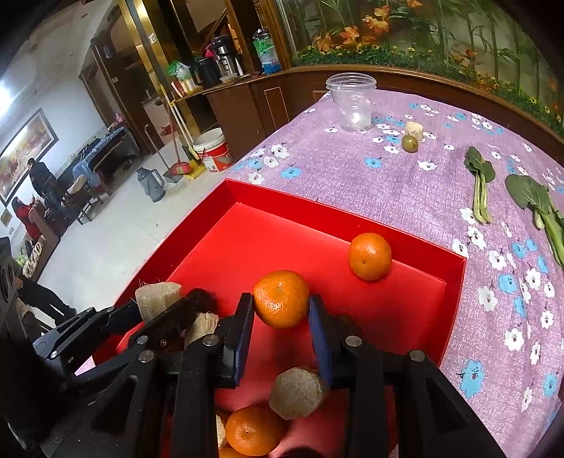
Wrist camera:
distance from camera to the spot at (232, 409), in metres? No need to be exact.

0.11 metres

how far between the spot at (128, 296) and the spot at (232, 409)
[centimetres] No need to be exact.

14 centimetres

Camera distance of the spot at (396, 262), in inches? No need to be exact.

6 inches

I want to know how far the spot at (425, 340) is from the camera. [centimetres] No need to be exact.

11 centimetres

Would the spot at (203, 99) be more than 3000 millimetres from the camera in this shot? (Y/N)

N

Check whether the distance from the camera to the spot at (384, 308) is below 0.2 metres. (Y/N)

Y

